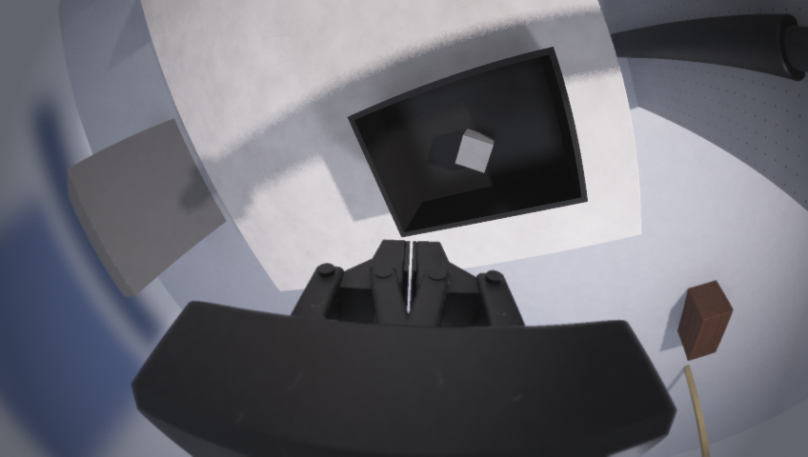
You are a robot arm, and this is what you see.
**Question:** Still short of the bin at (489, 107) after the jaws advance 20 inches straight ahead?
**Answer:** No

**Question:** Is the bin at (489, 107) positioned to the left or right of the gripper in this frame?
**Answer:** Hmm, right.

**Question:** For the point at (265, 45), what's the left/right correction for the gripper?
**Answer:** It comes to 8.4 inches to the left.

**Question:** Relative to where the hand is now, is the cube at (474, 150) left or right?
**Answer:** Looks like right.

**Question:** How far forward is the cube at (474, 150), measured from the fingertips along where the gripper points?
**Answer:** 8.9 inches from the fingertips.

